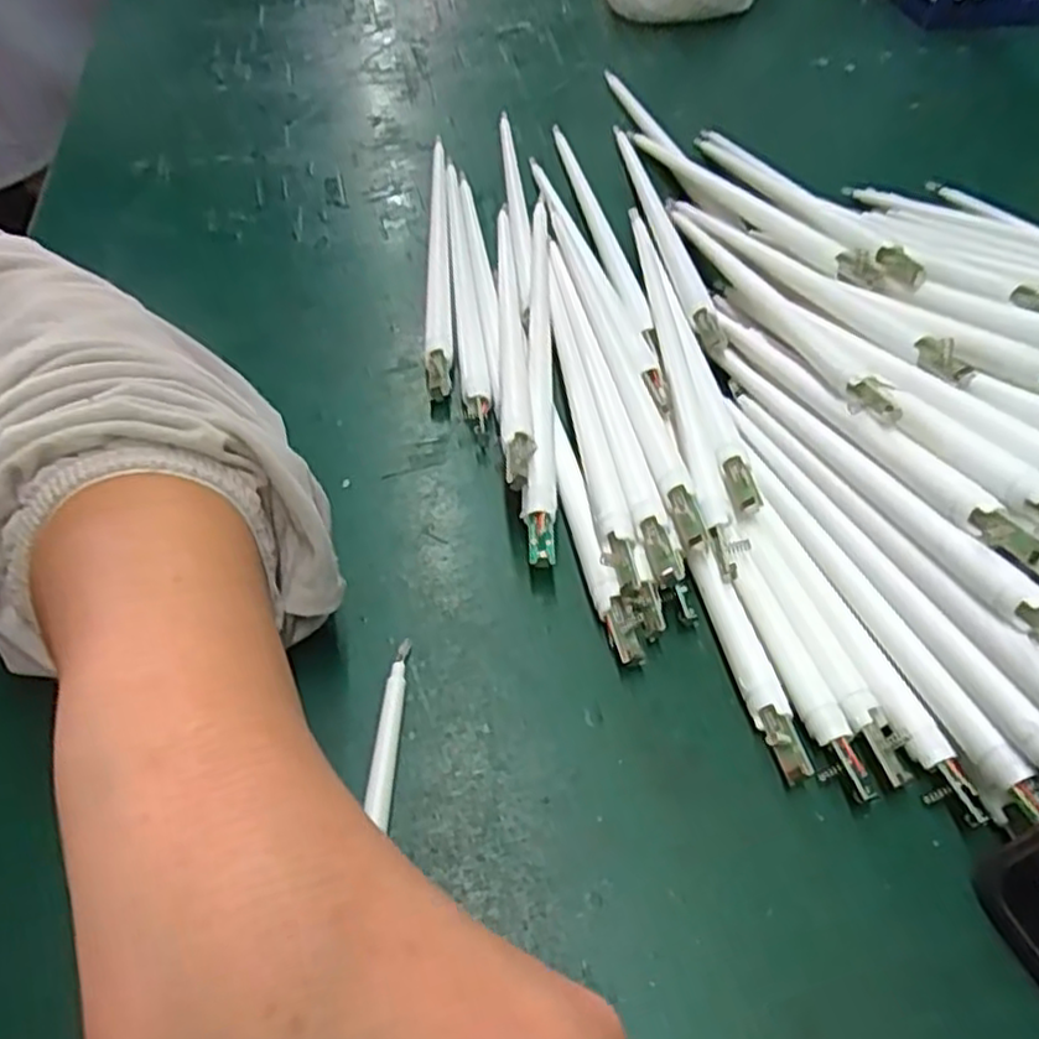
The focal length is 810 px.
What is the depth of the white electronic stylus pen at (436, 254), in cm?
37.5
